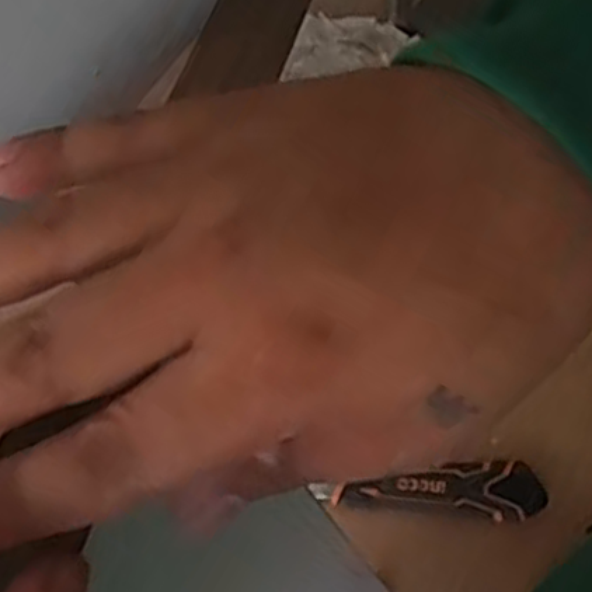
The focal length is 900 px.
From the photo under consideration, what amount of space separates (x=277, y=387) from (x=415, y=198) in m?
0.046

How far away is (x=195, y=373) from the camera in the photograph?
0.179 metres

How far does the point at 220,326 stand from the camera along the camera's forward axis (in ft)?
0.575

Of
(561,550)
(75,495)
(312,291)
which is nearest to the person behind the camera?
(312,291)

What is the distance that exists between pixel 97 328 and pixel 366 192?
2.38 inches

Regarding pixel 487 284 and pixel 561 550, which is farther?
pixel 561 550

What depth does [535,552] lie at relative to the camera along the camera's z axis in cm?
71.4

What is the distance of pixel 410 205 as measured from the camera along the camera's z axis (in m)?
0.176

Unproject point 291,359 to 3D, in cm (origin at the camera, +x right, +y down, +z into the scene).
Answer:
(-0.1, 1.2, 17.0)

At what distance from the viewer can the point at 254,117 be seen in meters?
0.199

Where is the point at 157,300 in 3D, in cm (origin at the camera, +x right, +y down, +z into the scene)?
(-2.7, 0.1, 18.2)

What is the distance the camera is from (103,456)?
0.188 m

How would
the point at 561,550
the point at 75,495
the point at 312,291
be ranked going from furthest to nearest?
the point at 561,550 → the point at 75,495 → the point at 312,291

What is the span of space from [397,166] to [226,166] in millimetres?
38

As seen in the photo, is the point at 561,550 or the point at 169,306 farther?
the point at 561,550

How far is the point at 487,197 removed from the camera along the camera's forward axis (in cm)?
17.6

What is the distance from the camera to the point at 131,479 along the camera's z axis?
186mm

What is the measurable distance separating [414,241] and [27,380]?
8.4 centimetres

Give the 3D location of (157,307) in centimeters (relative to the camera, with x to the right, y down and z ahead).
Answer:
(-2.7, 0.2, 18.2)

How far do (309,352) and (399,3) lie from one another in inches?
32.88

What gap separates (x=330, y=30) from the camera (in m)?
0.921

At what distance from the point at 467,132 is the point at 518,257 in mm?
28
